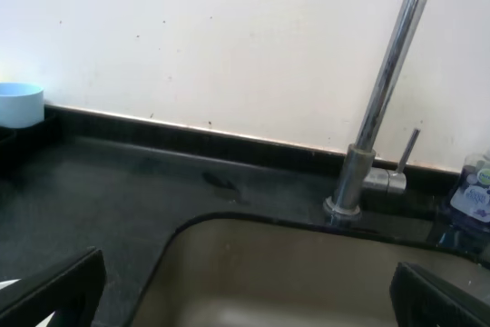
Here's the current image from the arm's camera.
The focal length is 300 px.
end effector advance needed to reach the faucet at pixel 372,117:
29.1 cm.
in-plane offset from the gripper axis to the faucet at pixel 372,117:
Right 15.1 cm and down 4.6 cm.
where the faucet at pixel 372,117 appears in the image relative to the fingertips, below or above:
Above.
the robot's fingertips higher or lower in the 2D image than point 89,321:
Higher.
